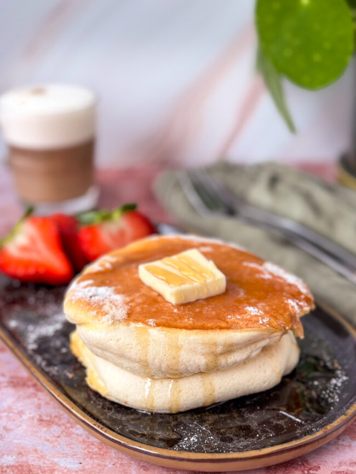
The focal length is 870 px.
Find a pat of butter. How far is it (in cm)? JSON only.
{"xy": [183, 277], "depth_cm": 35.3}
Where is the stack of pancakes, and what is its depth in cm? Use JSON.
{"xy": [185, 334], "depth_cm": 33.4}
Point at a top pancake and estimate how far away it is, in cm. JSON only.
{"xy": [218, 312], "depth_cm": 34.4}
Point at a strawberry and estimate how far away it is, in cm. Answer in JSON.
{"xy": [112, 229], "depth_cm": 46.7}
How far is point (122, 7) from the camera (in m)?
0.584
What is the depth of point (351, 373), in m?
0.360
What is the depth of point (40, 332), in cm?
40.1
